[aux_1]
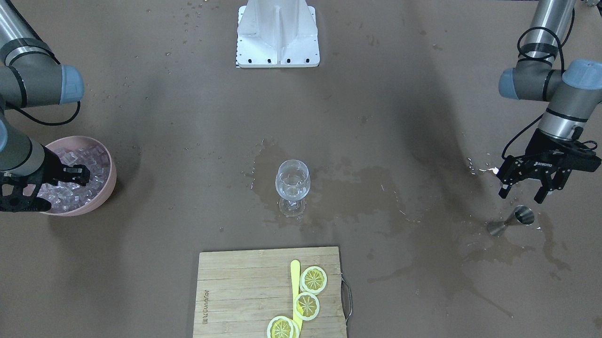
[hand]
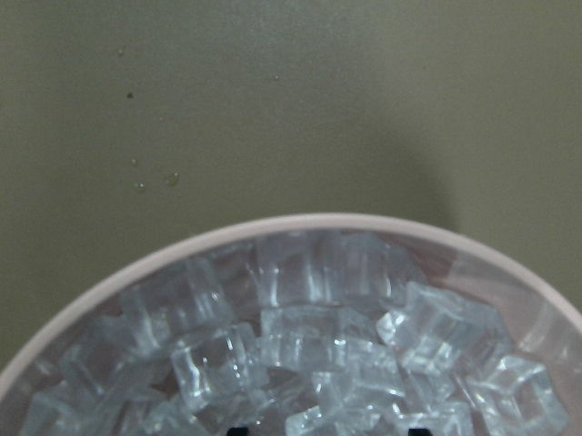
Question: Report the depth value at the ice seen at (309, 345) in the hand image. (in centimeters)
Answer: 14.5 centimetres

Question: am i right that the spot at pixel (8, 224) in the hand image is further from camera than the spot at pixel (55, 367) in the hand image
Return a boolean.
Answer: true

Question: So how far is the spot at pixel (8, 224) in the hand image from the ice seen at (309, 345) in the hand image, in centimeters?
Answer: 14.6 centimetres

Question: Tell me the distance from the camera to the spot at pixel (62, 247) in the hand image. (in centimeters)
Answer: 19.2 centimetres

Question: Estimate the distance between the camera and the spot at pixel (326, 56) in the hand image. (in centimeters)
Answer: 19.2 centimetres

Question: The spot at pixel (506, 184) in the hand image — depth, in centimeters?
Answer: 21.1 centimetres

